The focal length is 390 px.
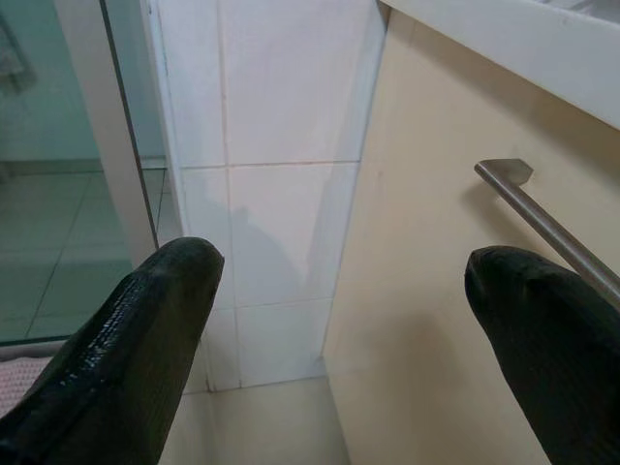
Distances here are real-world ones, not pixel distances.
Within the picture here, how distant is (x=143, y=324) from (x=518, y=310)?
0.072 meters

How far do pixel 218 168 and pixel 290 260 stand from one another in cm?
20.0

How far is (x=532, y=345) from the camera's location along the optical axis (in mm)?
76

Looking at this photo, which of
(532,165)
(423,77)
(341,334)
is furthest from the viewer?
(341,334)

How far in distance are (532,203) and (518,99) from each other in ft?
0.250

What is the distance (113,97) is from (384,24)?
0.288m

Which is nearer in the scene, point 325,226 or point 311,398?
point 325,226

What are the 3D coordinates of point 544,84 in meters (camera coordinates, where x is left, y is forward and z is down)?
(-0.110, 0.183, -0.067)

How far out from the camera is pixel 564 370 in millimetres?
67

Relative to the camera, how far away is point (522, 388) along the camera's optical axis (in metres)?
0.081

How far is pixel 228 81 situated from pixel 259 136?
7.0cm

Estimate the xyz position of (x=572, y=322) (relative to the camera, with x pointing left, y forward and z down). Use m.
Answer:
(-0.045, 0.067, 0.016)

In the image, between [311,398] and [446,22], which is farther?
[311,398]

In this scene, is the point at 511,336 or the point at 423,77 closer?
the point at 511,336

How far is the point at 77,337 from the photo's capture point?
2.43 inches

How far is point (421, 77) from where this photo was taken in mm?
355

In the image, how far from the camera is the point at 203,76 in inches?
15.51

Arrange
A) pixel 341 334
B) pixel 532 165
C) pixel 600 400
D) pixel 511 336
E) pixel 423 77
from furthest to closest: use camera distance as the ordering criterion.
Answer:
pixel 341 334
pixel 423 77
pixel 532 165
pixel 511 336
pixel 600 400

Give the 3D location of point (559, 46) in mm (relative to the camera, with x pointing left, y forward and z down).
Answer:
(-111, 175, -81)

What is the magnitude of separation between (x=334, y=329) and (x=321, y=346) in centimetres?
7.1

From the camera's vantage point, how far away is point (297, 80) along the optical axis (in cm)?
41.9

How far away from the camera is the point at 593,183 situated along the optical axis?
0.193 meters

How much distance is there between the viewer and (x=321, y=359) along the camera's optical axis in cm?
84.4
